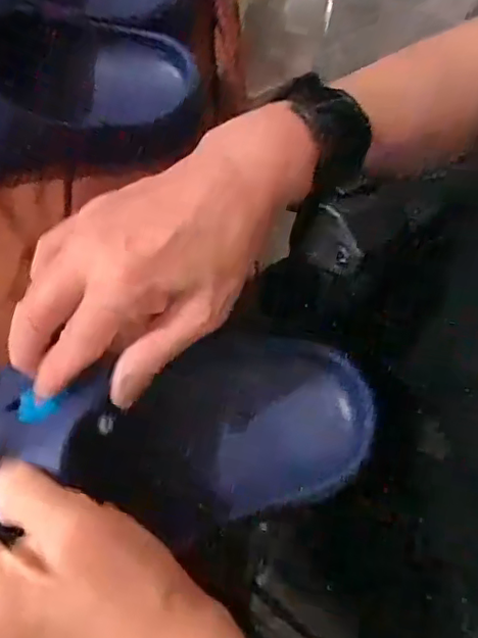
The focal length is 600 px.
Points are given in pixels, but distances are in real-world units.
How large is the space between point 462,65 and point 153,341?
223 mm

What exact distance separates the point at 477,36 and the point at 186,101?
189 millimetres

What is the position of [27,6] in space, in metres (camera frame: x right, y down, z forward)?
(-0.143, -0.211, 0.377)

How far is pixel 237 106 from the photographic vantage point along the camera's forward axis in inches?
16.59

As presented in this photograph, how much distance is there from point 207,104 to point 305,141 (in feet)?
0.540

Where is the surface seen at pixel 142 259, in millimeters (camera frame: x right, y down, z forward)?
(-41, -26, 243)

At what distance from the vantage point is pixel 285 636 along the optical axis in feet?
0.900

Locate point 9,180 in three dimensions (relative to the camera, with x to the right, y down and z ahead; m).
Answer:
(-0.162, -0.099, 0.403)

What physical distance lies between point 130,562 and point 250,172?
0.171m

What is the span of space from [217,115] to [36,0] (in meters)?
0.143

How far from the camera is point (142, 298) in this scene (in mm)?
248

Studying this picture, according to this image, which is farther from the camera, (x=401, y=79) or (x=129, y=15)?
(x=129, y=15)

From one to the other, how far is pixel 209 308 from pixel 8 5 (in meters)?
0.275

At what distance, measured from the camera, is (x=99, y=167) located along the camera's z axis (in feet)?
1.376

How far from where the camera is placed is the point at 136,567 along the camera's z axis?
0.782 ft

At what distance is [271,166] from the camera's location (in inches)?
10.68

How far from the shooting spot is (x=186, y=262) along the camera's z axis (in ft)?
0.826

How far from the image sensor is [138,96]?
0.406 meters

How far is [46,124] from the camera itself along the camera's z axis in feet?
1.309
